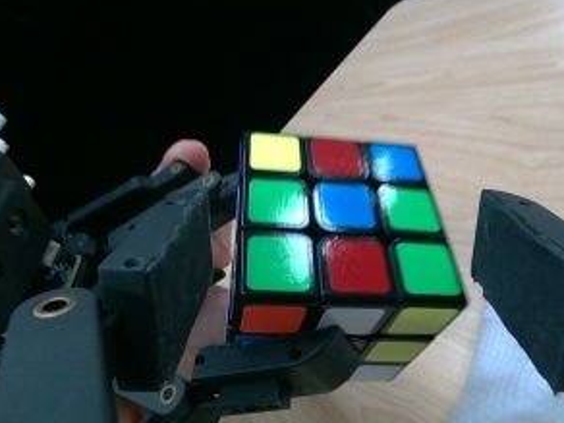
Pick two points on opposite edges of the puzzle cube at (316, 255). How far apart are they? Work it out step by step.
True span ≈ 5.4 cm
Endpoints: (237, 250), (457, 266)
Span in pixels = √((457 − 237)² + (266 − 250)²) = 221 px
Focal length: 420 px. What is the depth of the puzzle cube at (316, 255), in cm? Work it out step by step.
Depth = focal length × true span ÷ span in pixels = 420 × 5.4 ÷ 221 = 10.3 cm
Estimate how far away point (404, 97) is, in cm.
41.4
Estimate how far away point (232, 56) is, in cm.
109.8
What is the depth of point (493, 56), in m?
0.372
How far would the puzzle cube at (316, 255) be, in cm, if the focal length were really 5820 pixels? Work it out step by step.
Depth = focal length × true span ÷ span in pixels = 5820 × 5.4 ÷ 221 = 142.2 cm
